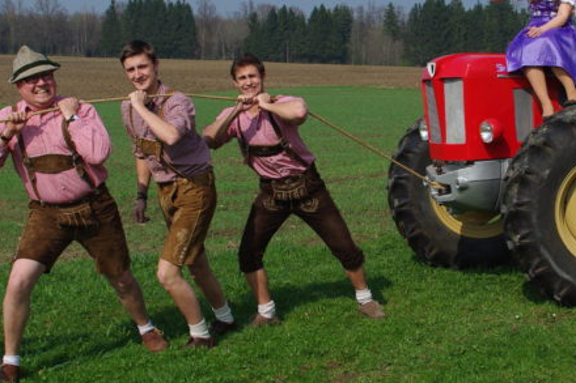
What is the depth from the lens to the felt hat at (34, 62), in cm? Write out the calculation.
Opposite edges: (9, 81), (59, 64)
True size across the line of sight ≈ 26.3 cm
Apparent size = sqrt((59 - 9)^2 + (81 - 64)^2) = 53 px
Focal length ≈ 1150 px
Depth = focal length * true size / apparent size = 1150 * 26.3 / 53 = 570.7 cm
